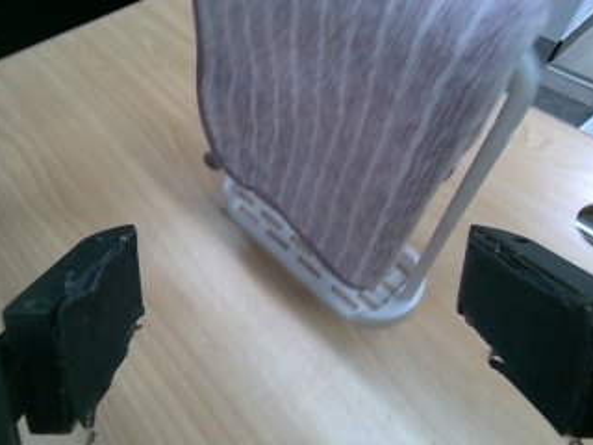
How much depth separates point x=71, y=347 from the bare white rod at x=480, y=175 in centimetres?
9.7
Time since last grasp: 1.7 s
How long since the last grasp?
It has been 1.7 s since the last grasp.
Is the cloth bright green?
No, it's purplish-grey.
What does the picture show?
A striped purplish-grey cloth hangs over a white rack with a slotted base on a wooden table, between two black gripper fingers.
